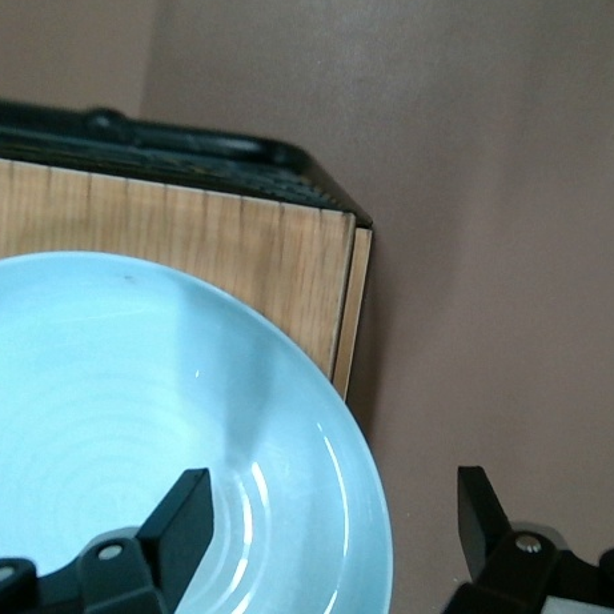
* **the plate at (100,374) offset from gripper (L/R):** Left: 7.2 centimetres
* **Image vertical correction to aim the fingers at the plate at (100,374):** Up
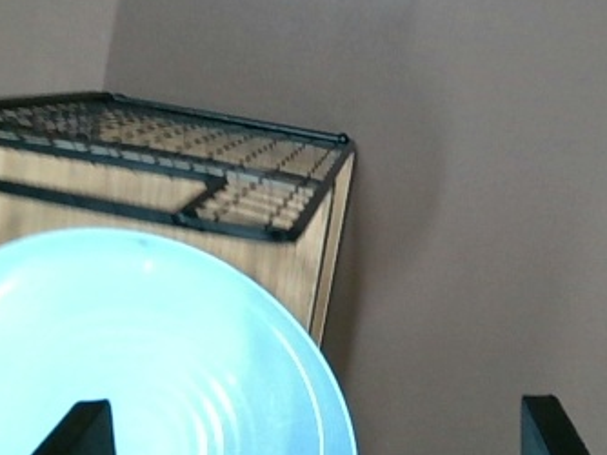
* **the plate at (233,424) offset from gripper (L/R):** Left: 3.8 centimetres
* **Image vertical correction to aim the fingers at the plate at (233,424):** Down
